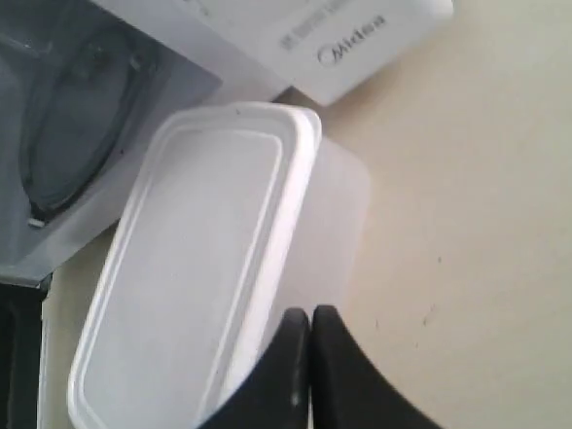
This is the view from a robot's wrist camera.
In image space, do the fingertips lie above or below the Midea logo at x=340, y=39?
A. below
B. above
A. below
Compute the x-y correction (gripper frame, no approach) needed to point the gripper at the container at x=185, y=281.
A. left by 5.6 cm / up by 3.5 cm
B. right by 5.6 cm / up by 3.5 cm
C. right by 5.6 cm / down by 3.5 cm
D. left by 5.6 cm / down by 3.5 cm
D. left by 5.6 cm / down by 3.5 cm
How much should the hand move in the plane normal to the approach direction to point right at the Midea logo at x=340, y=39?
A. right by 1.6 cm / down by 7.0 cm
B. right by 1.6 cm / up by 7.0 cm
B. right by 1.6 cm / up by 7.0 cm
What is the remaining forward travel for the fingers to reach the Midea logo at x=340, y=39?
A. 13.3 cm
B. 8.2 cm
A. 13.3 cm
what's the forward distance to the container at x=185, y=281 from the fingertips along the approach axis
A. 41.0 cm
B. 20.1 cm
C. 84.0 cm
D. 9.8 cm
D. 9.8 cm
